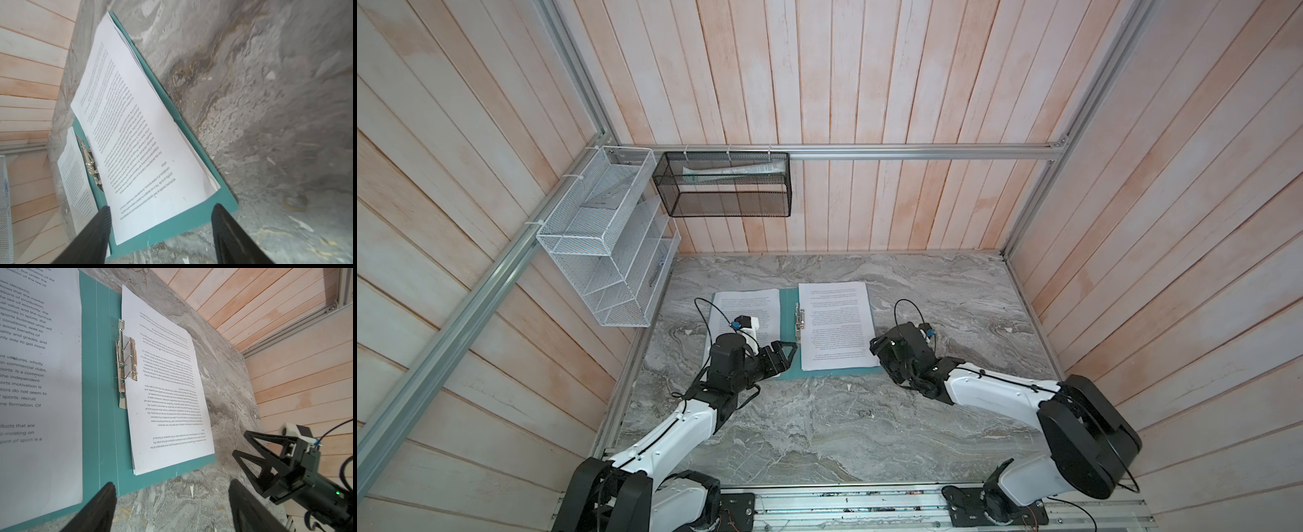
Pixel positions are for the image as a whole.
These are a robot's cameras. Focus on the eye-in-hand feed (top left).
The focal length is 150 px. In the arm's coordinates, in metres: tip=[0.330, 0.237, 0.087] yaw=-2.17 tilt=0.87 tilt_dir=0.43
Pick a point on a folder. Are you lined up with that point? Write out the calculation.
Folder: pixel (186, 226)
Spot straight below the gripper: (206, 182)
Error right in the picture ≈ -0.023 m
Error up in the picture ≈ -0.053 m
Picture right, in the arm's axes = (cos(yaw), sin(yaw)) = (cos(-2.17), sin(-2.17)) = (-0.564, -0.826)
Picture up, in the arm's axes = (-sin(yaw), cos(yaw)) = (0.826, -0.564)
Move = error right × picture right + error up × picture up = -0.023 × (-0.564, -0.826) + (-0.053) × (0.826, -0.564) = (-0.031, 0.049) m
Target = tip + move = (0.330, 0.237) + (-0.031, 0.049) = (0.299, 0.286) m
Length of the move = √((-0.031)² + 0.049²) = 0.058 m
Lined up (within 0.02 m)? 0.058 ≥ 0.02, so no
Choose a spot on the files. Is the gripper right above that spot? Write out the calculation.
Files: pixel (140, 137)
Spot straight below the gripper: (206, 182)
Error right in the picture ≈ -0.098 m
Error up in the picture ≈ 0.034 m
Picture right, in the arm's axes = (cos(yaw), sin(yaw)) = (cos(-2.17), sin(-2.17)) = (-0.564, -0.826)
Picture up, in the arm's axes = (-sin(yaw), cos(yaw)) = (0.826, -0.564)
Move = error right × picture right + error up × picture up = -0.098 × (-0.564, -0.826) + 0.034 × (0.826, -0.564) = (0.083, 0.062) m
Target = tip + move = (0.330, 0.237) + (0.083, 0.062) = (0.413, 0.299) m
Length of the move = √(0.083² + 0.062²) = 0.104 m
Lined up (within 0.02 m)? 0.104 ≥ 0.02, so no
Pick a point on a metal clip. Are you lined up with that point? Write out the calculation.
Metal clip: pixel (92, 163)
Spot straight below the gripper: (206, 182)
Error right in the picture ≈ -0.262 m
Error up in the picture ≈ -0.033 m (as if seen from straight overhead; perspective puts the point's pixel above the landing spot)
Picture right, in the arm's axes = (cos(yaw), sin(yaw)) = (cos(-2.17), sin(-2.17)) = (-0.564, -0.826)
Picture up, in the arm's axes = (-sin(yaw), cos(yaw)) = (0.826, -0.564)
Move = error right × picture right + error up × picture up = -0.262 × (-0.564, -0.826) + (-0.033) × (0.826, -0.564) = (0.121, 0.235) m
Target = tip + move = (0.330, 0.237) + (0.121, 0.235) = (0.451, 0.472) m
Length of the move = √(0.121² + 0.235²) = 0.264 m
Lined up (within 0.02 m)? 0.264 ≥ 0.02, so no
